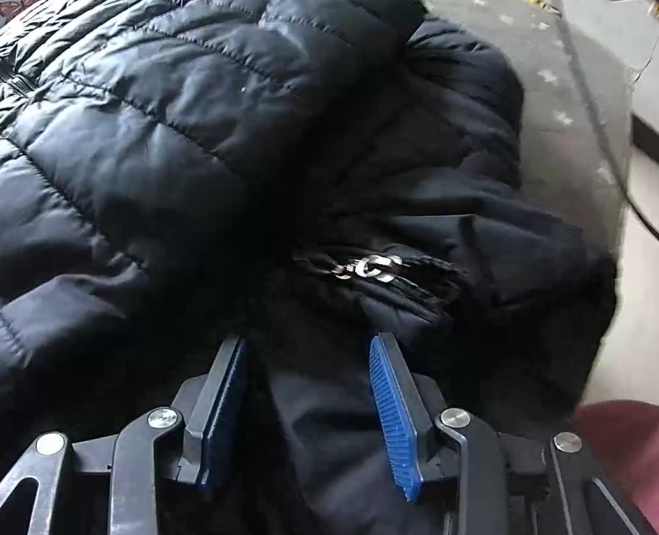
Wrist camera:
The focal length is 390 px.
Tell me which of pixel (291, 183) and the big black quilted jacket at (117, 157) sits nearer to the lens. Answer in a sentence.
In the comparison between pixel (291, 183) and the big black quilted jacket at (117, 157), the closer to the camera is the big black quilted jacket at (117, 157).
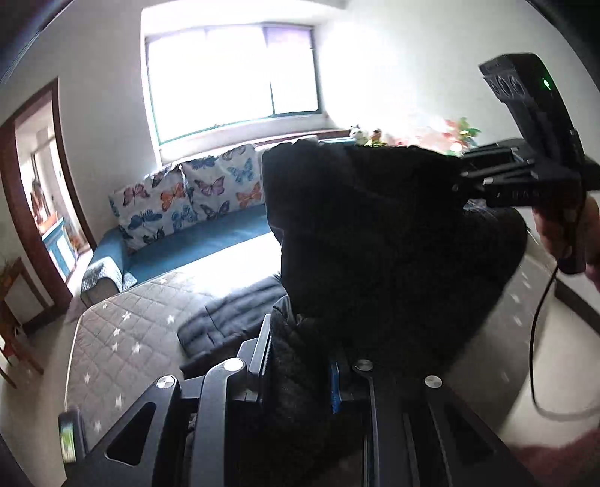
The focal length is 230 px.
Tell me which of pixel (425, 399) and pixel (403, 89) sits nearer to the lens. Answer in a sentence.
In the comparison between pixel (425, 399) and pixel (403, 89), the closer to the camera is pixel (425, 399).
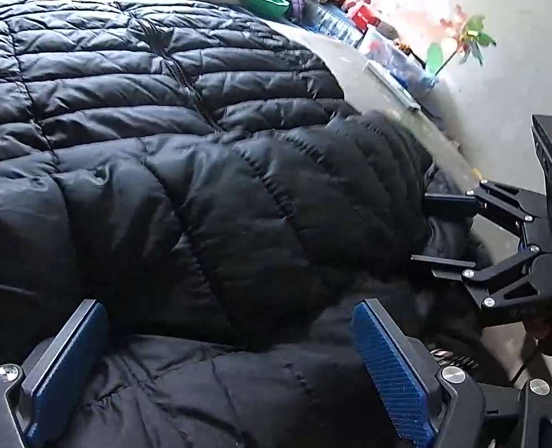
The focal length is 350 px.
Tell me which of pixel (196, 154) and pixel (23, 196) sits nearer to the lens. Answer in a sentence.
In the comparison between pixel (196, 154) and pixel (23, 196), the closer to the camera is pixel (23, 196).
